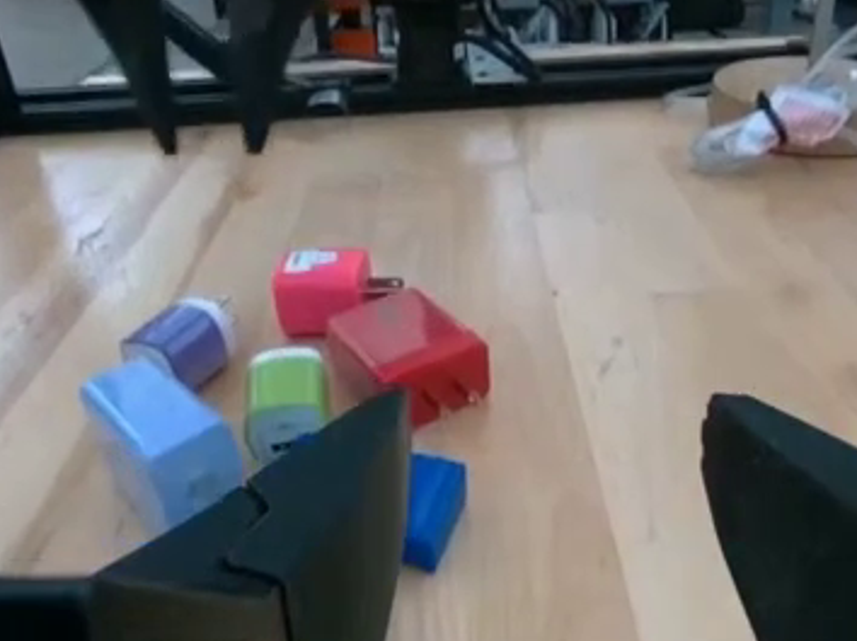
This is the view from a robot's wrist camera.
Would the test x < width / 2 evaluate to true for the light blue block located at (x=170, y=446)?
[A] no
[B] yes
B
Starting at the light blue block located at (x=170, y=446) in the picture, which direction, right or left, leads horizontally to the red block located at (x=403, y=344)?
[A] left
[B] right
B
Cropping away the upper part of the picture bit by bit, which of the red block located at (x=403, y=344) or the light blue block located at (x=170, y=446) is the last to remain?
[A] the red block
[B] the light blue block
B
